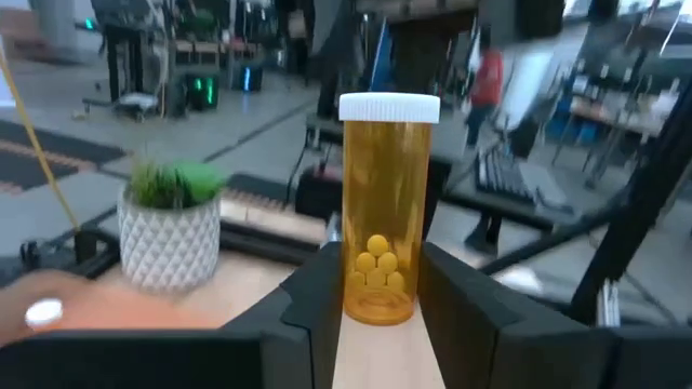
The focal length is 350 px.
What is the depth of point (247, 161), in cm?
331.9
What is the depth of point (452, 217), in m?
2.902
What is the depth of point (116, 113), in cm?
380.7
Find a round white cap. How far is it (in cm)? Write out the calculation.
Location: (389, 108)
Edges: (339, 105), (439, 109)
Span in the image = √((439 - 339)² + (109 - 105)²) = 100 px
Physical span ≈ 2.5 cm
Depth = focal length × physical span / span in the image = 350 × 2.5 / 100 = 8.8 cm
